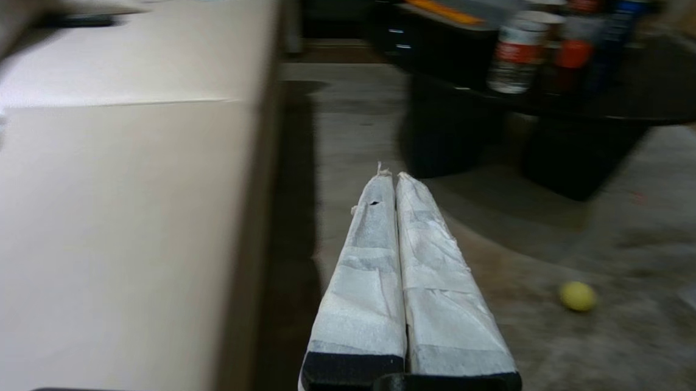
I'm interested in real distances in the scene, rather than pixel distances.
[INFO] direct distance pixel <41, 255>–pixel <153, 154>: 20 centimetres
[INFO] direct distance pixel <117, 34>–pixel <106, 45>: 7 centimetres
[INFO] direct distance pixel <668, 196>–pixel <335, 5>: 168 centimetres
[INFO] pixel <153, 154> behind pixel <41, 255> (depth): 15 centimetres
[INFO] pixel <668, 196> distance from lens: 125 centimetres
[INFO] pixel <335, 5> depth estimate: 206 centimetres
